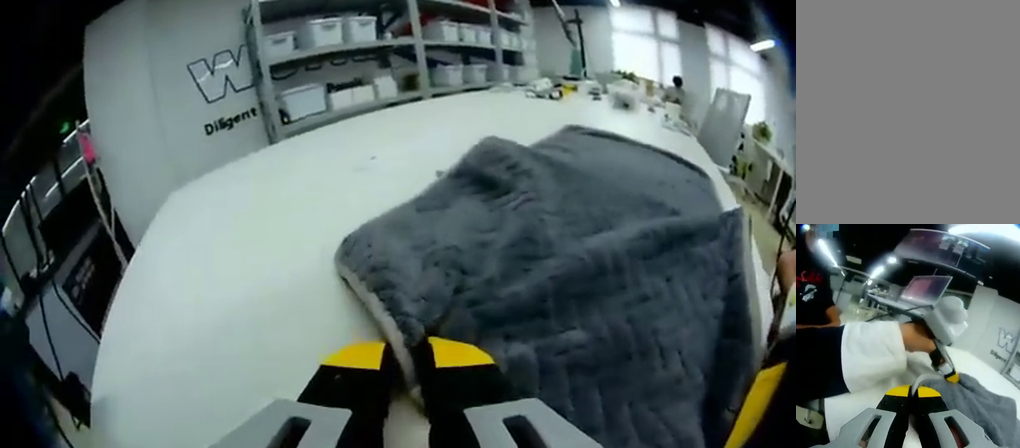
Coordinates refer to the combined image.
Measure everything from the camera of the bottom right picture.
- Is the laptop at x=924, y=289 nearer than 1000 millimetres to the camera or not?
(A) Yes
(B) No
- (A) Yes
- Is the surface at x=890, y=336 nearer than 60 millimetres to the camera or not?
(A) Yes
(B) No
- (B) No
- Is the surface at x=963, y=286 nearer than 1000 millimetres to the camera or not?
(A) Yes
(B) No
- (B) No
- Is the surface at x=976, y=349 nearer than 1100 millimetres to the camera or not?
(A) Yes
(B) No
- (B) No
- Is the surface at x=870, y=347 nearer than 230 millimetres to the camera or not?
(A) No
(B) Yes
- (B) Yes
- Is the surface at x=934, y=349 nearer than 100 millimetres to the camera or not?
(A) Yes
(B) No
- (B) No
